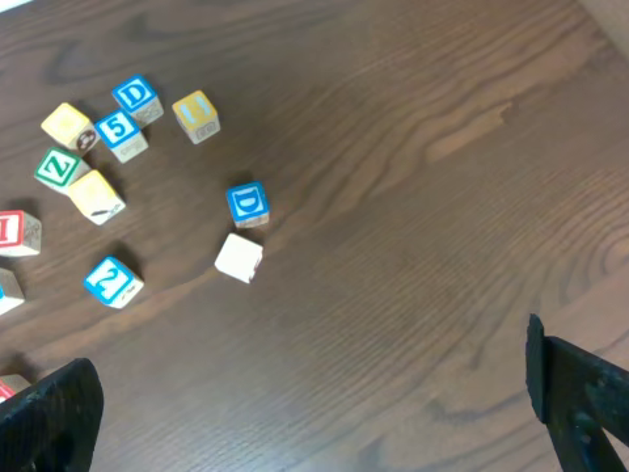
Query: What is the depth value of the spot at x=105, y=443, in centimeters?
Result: 33.9 cm or so.
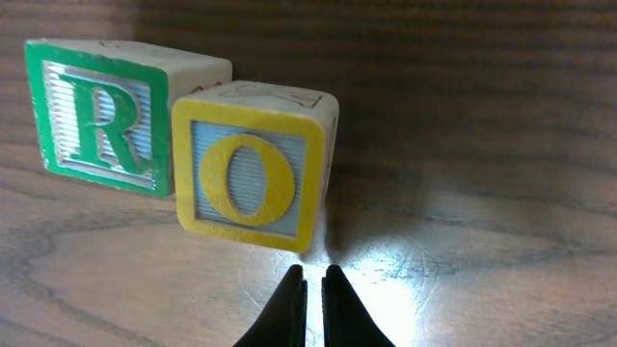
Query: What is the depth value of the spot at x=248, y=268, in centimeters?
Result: 11.0 cm or so.
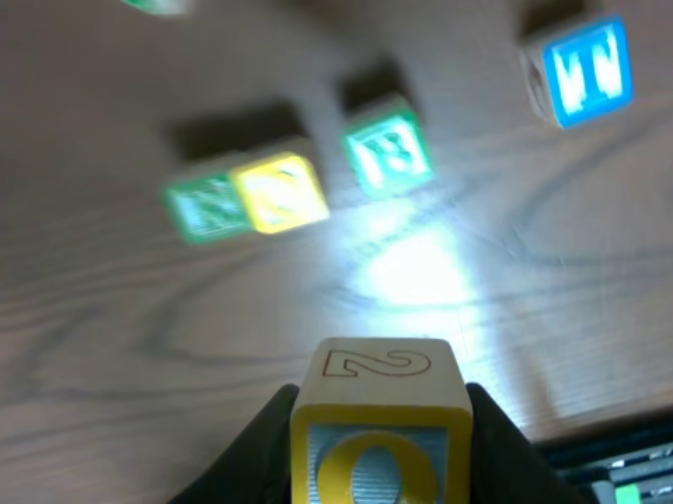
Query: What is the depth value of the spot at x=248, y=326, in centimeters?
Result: 26.1 cm or so.
